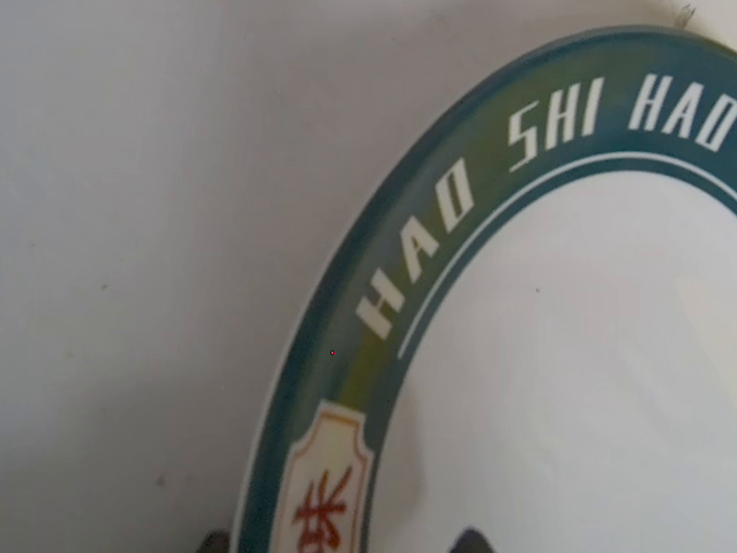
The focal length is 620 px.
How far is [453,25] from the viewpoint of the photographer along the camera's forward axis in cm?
11.7

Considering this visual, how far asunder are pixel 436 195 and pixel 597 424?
0.066m

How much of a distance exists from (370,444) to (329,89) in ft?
0.179

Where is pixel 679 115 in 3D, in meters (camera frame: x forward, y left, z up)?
(0.126, -0.062, 0.031)

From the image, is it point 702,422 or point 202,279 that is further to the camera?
point 702,422

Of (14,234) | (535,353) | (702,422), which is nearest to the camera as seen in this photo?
(14,234)

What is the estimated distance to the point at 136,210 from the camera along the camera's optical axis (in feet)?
0.298

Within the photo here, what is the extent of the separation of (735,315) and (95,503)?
0.460 ft

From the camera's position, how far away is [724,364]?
5.97 inches

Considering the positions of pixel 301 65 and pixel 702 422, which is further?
pixel 702 422

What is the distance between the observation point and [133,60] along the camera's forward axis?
0.089 metres

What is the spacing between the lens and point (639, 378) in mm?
139

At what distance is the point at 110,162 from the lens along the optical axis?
0.291 ft

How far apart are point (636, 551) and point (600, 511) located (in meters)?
0.013

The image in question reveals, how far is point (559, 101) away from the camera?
108 millimetres

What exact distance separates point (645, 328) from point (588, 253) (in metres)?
0.023

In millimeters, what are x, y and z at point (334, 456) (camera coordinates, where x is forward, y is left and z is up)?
(91, 5, -23)

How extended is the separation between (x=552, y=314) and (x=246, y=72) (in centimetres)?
7.3

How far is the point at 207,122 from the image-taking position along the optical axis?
0.095m

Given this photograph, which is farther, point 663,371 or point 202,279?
point 663,371

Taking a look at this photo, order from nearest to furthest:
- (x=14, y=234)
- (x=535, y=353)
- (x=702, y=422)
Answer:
(x=14, y=234) < (x=535, y=353) < (x=702, y=422)

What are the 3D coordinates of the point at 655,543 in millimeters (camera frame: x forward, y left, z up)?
(141, -60, -51)

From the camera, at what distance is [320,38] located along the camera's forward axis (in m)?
0.103
